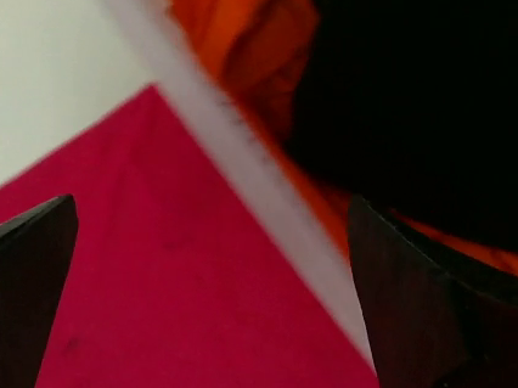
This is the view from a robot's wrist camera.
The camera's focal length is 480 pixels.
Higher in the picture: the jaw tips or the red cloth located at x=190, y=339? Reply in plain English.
The jaw tips are higher in the picture.

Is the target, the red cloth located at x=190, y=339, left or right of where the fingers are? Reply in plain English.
Confirmed: left.

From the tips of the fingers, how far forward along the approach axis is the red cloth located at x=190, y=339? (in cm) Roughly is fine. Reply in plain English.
The red cloth located at x=190, y=339 is 1 cm ahead.

